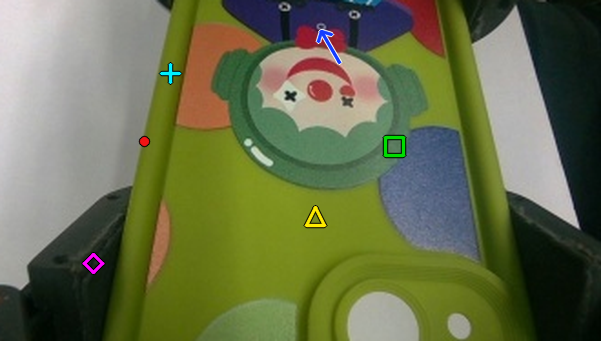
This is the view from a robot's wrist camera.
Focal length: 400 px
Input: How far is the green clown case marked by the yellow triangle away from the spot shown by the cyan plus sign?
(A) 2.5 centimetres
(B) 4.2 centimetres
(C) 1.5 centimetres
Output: B
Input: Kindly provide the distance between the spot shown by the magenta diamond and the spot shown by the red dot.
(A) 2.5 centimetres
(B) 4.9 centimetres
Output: A
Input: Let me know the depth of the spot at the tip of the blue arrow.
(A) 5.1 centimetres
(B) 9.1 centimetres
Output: B
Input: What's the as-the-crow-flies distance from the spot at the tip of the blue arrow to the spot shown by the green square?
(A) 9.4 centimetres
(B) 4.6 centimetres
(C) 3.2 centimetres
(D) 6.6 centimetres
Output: C
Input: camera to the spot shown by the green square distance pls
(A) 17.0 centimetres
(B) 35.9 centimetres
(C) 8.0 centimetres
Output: C
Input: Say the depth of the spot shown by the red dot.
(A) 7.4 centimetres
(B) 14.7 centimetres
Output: A
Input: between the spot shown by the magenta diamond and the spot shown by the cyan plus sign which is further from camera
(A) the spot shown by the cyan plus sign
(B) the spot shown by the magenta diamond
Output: A
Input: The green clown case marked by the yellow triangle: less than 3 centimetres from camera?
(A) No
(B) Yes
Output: A
